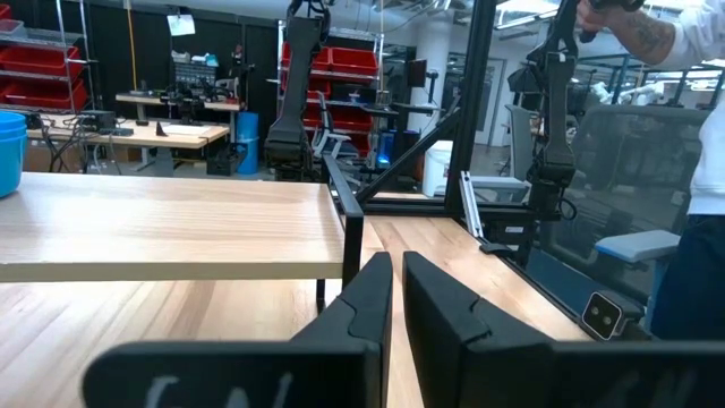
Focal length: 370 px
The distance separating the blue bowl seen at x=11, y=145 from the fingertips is 33.2 cm.
